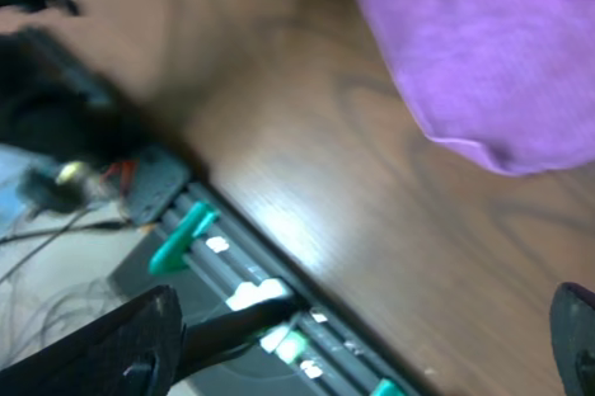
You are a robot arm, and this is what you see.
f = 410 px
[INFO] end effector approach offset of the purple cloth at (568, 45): 33 cm
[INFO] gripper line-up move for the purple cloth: right: 19 cm / up: 1 cm
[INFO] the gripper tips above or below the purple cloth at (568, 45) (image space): below
